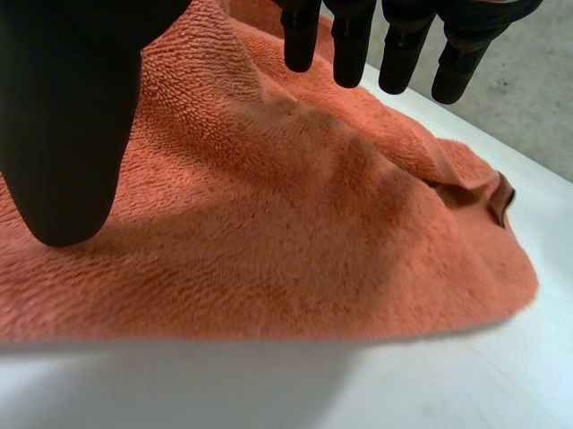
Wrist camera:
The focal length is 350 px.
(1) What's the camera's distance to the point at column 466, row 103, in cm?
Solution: 60.9 centimeters
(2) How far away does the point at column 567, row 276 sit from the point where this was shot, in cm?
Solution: 25.1 centimeters
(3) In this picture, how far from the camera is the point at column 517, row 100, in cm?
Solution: 56.5 centimeters
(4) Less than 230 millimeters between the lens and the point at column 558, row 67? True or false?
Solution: false
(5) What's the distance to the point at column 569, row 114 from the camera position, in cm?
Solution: 53.0 centimeters
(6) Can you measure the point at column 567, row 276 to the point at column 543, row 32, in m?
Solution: 0.456 meters
